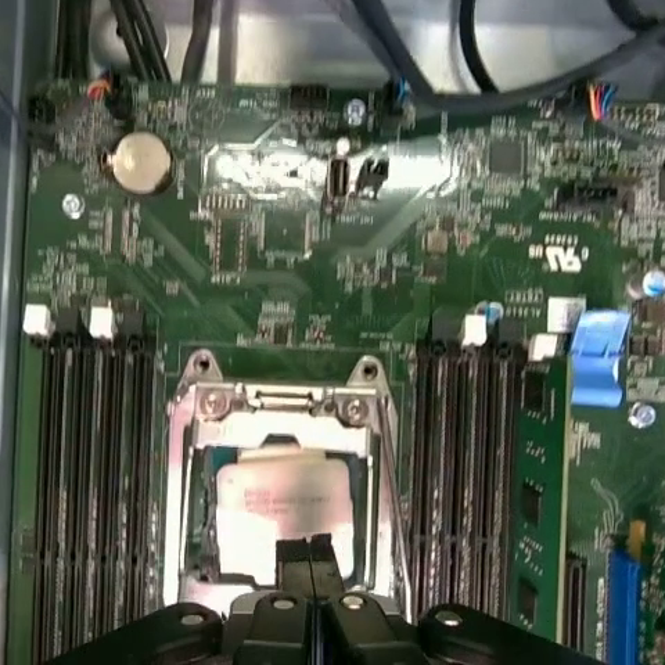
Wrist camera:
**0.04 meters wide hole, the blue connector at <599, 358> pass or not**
yes

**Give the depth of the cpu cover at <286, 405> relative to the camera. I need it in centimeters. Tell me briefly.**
The depth of the cpu cover at <286, 405> is 17.9 centimeters.

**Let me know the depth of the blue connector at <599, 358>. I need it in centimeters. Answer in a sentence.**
Along the camera's viewing axis, the blue connector at <599, 358> is 18.0 centimeters out.

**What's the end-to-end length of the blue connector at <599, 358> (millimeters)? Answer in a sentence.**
Measured end to end, the blue connector at <599, 358> is approximately 31 millimeters.

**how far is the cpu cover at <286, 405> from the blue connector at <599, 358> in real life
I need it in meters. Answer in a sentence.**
Measured in 3D, the distance from the blue connector at <599, 358> to the cpu cover at <286, 405> is 0.105 meters.

